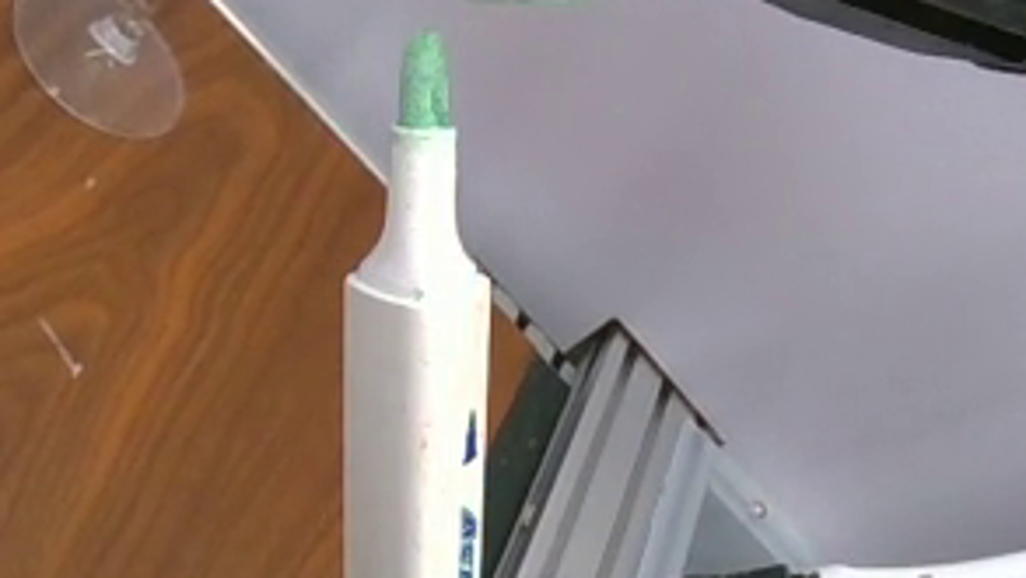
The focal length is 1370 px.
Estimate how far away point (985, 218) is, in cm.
66.7
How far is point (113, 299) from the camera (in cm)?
52.6
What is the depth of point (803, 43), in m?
0.64
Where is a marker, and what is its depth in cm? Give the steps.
Pixel: (418, 306)
Edge pixels: (344, 576), (477, 576)
Apparent span = 477 - 344 = 133 px
True span ≈ 1.2 cm
Distance from the camera = focal length · true span / apparent span = 1370 · 1.2 / 133 = 12.4 cm
